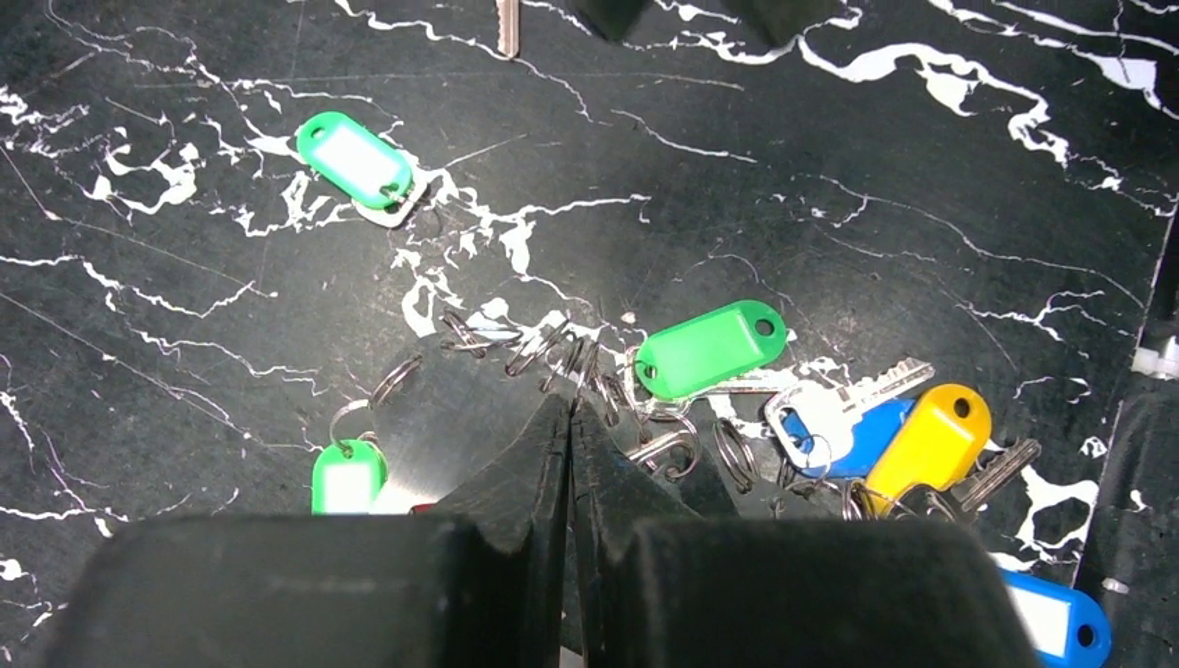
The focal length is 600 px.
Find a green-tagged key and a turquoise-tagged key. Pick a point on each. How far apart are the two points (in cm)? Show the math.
Green-tagged key: at (730, 340), depth ~ 18.6 cm
Turquoise-tagged key: at (345, 152), depth ~ 21.1 cm
Difference across the image ~ 14.5 cm
Depth difference = 21.1 - 18.6 = 2.5 cm
Total distance = sqrt(difference across the image**2 + depth difference**2) = sqrt(14.5**2 + 2.5**2) = 14.7 cm
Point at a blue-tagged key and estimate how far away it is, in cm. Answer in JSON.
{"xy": [873, 432], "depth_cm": 17.7}
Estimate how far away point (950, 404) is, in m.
0.176
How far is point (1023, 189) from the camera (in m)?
0.198
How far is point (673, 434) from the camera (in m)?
0.181
